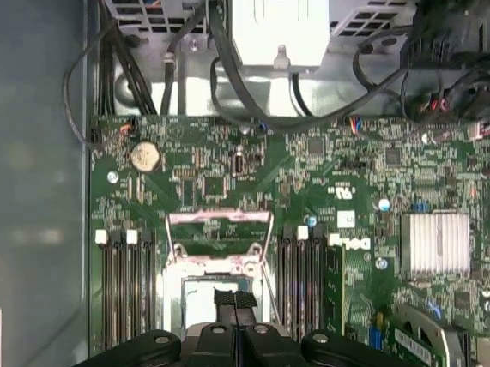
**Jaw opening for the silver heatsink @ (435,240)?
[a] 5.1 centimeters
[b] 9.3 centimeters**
a

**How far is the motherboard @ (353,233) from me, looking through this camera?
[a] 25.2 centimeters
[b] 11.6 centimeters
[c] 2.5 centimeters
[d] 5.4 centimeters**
a

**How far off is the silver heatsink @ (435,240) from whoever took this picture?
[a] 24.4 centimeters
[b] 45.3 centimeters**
a

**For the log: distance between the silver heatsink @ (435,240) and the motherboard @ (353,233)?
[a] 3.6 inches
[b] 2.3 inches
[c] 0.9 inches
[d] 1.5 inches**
b

